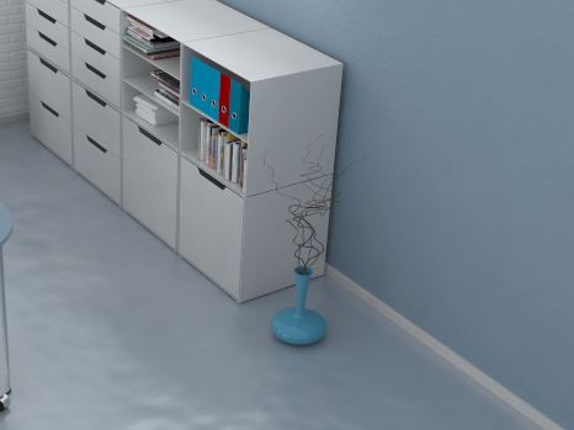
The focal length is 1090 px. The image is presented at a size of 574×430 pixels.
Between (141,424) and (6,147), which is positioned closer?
(141,424)

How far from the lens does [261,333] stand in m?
5.10

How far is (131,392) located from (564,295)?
1844 millimetres

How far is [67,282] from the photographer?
539 cm

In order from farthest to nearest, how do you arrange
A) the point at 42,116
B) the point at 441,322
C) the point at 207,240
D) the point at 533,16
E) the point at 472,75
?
the point at 42,116
the point at 207,240
the point at 441,322
the point at 472,75
the point at 533,16

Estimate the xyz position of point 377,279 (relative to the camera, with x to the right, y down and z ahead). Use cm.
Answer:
(44, 31, 530)

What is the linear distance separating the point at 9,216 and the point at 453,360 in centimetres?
205

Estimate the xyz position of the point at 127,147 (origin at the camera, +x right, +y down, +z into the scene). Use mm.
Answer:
(-848, -362, 5873)

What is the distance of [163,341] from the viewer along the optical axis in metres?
5.00

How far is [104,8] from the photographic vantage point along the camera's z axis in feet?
18.8

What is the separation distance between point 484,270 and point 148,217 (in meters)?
2.00

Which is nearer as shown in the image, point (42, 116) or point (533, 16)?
point (533, 16)

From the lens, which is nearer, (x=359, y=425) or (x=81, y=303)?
(x=359, y=425)

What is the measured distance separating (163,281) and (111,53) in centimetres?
126

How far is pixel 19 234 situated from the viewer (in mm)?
5775

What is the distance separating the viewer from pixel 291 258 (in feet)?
17.7

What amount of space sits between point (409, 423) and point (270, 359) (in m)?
0.72

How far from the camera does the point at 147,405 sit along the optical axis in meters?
4.58

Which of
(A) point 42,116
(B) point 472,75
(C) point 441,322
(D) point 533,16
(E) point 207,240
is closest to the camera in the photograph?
(D) point 533,16

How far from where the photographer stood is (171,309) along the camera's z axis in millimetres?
5230

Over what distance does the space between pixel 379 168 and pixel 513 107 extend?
3.02ft

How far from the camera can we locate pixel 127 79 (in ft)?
18.8

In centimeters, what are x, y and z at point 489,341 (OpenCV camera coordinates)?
(89, 56, 476)
